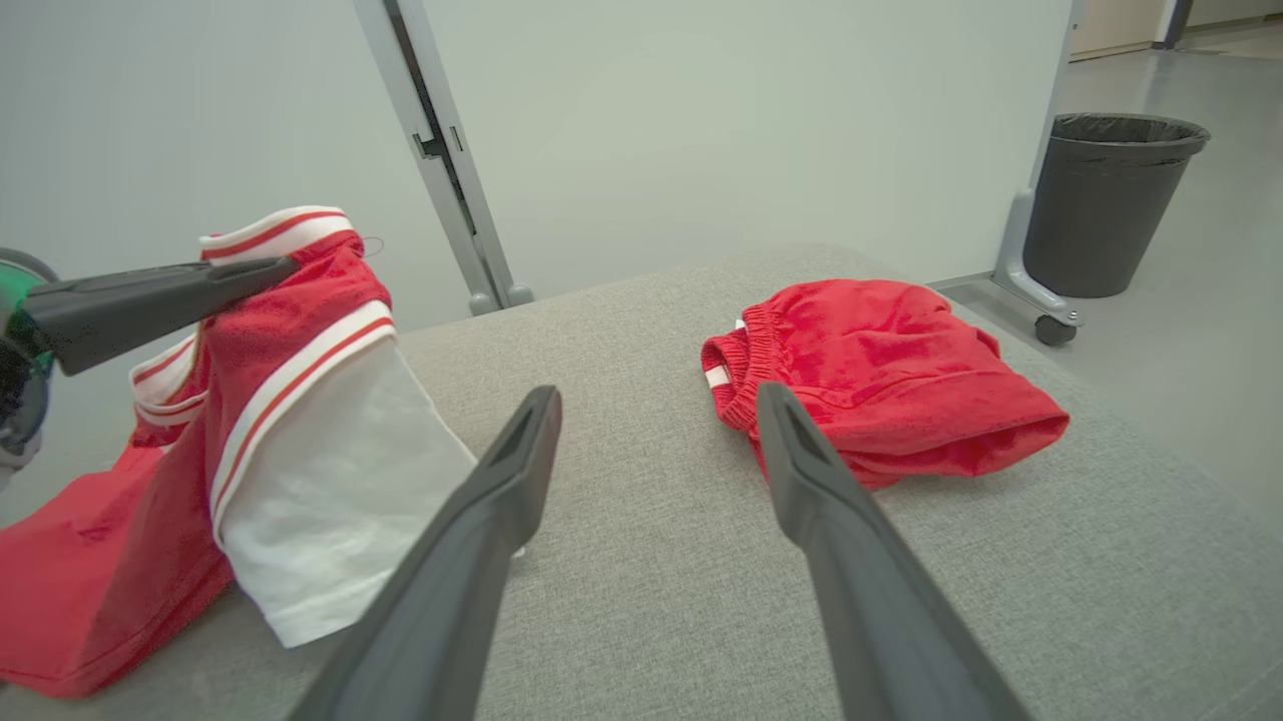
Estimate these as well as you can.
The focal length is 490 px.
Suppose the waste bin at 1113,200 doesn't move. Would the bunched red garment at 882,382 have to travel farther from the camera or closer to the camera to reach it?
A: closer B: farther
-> B: farther
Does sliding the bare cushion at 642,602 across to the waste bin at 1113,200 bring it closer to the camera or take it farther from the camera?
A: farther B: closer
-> A: farther
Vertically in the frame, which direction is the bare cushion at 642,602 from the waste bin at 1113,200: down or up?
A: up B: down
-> B: down
